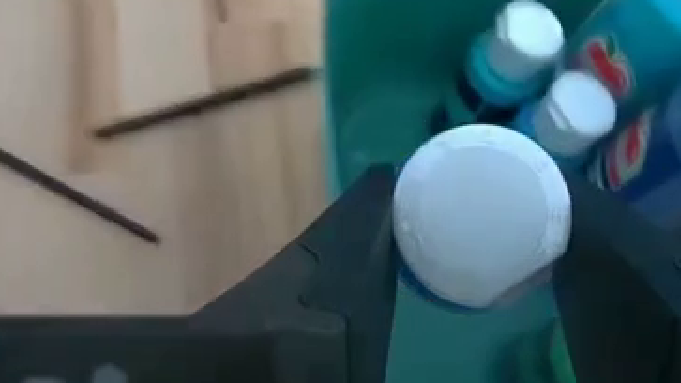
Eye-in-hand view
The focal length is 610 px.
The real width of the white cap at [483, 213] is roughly 2.7 centimetres.
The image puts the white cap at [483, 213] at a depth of 9.0 centimetres.
